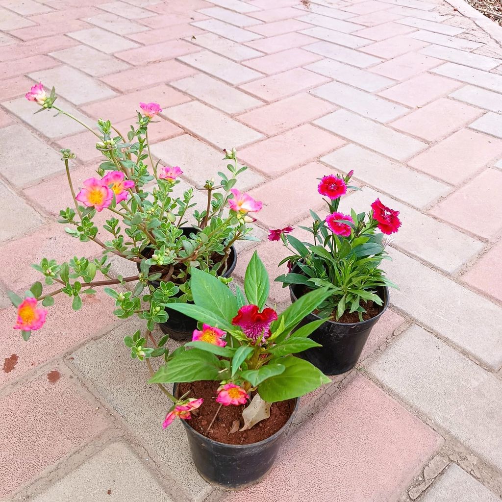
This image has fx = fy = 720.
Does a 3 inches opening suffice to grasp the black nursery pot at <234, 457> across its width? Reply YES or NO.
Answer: NO.
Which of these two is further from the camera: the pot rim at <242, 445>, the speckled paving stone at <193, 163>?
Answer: speckled paving stone
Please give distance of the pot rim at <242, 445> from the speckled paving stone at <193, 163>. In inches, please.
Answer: 23.7
